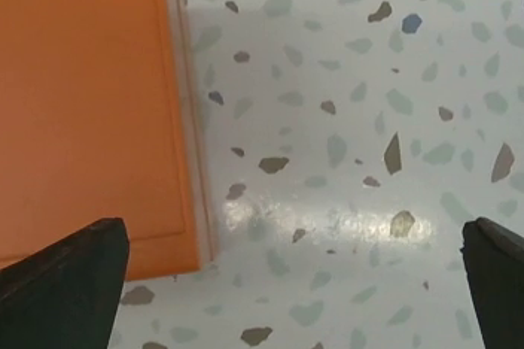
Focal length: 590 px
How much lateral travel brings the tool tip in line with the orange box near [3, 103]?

That's 0.114 m left.

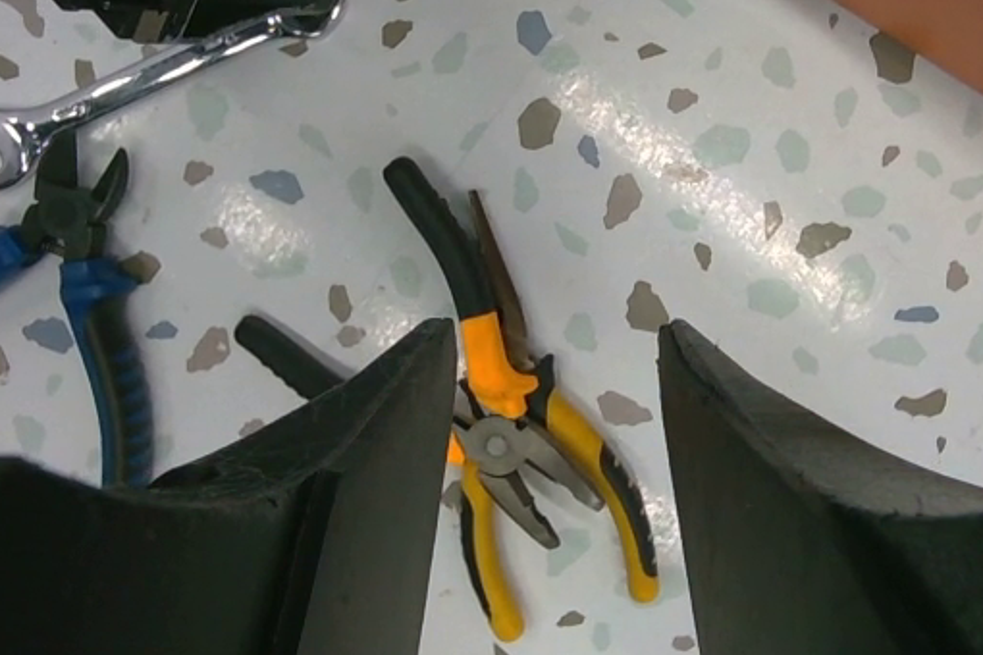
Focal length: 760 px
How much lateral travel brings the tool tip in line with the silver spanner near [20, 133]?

That's 0.195 m left.

